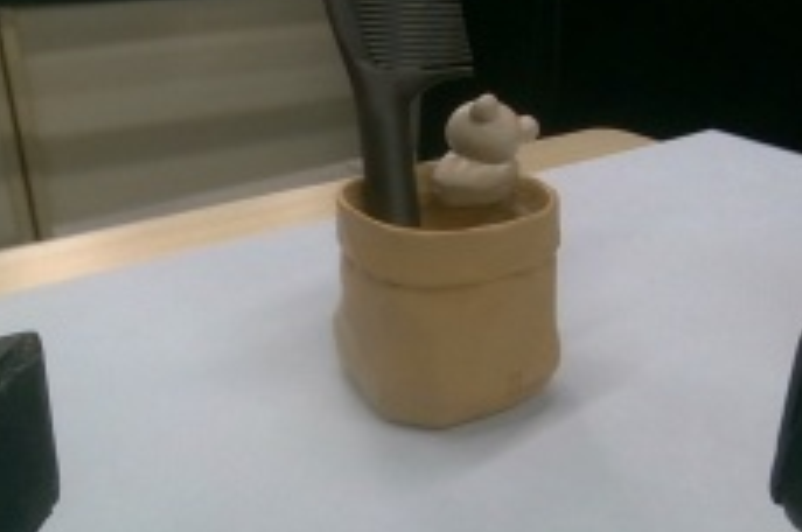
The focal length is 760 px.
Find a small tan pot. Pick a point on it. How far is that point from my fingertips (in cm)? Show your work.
Where the fingertips would meet: at (402, 355), depth ≈ 11.2 cm
Small tan pot: at (443, 323), depth ≈ 24.6 cm
Ahead = object depth − fingertip depth = 24.6 − 11.2 = 13.4 cm
Right of the fingertips ≈ 2.6 cm
Down from the fingertips ≈ -0.2 cm
Distance = √(ahead² + right² + down²) = √(13.4² + 2.6² + (-0.2)²) = 13.7 cm
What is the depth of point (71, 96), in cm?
136.7
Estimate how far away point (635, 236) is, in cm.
42.1
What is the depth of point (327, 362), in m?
0.307
